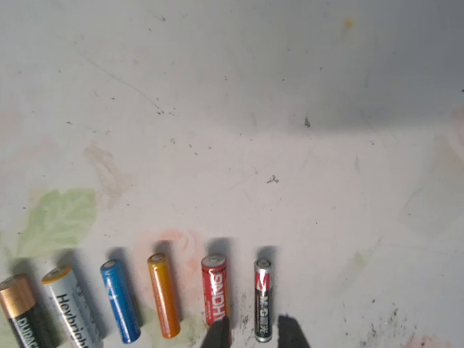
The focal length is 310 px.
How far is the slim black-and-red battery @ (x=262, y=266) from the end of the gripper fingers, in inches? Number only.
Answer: 2.7
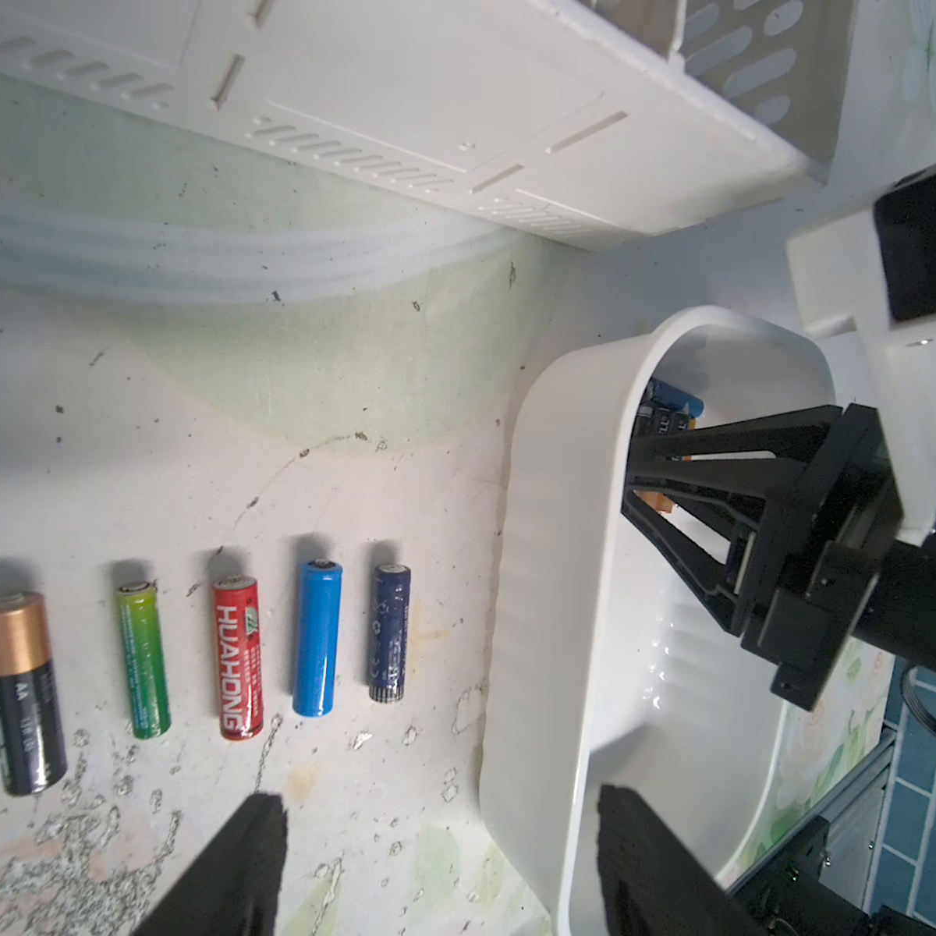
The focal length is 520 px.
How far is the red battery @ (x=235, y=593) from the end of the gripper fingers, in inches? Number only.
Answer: 3.6
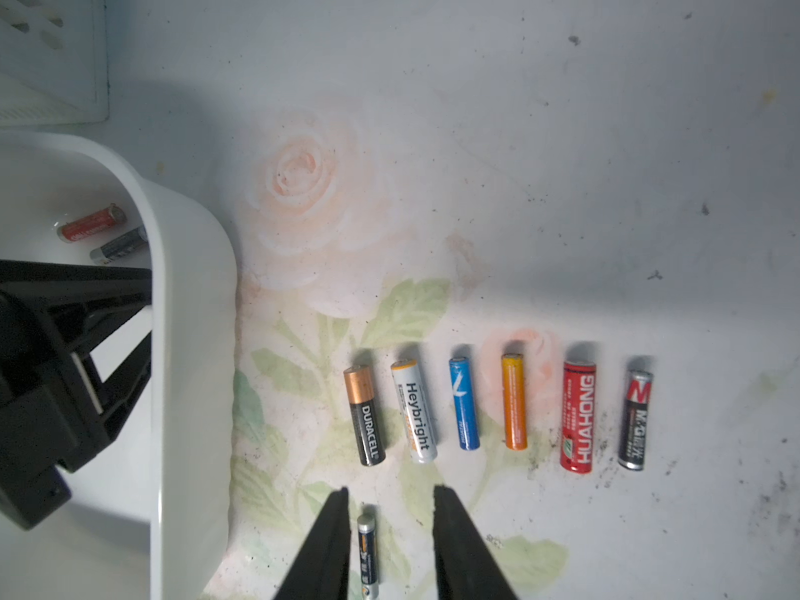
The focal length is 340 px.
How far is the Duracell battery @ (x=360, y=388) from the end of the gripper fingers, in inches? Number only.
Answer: 3.2
